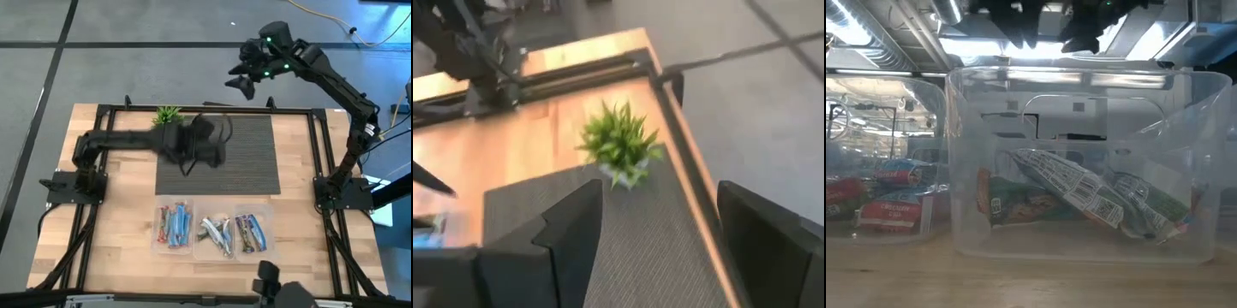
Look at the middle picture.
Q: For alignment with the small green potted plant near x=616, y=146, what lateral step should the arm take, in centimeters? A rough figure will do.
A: 4 cm left
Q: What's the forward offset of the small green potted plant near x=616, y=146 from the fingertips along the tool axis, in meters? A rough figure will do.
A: about 0.30 m
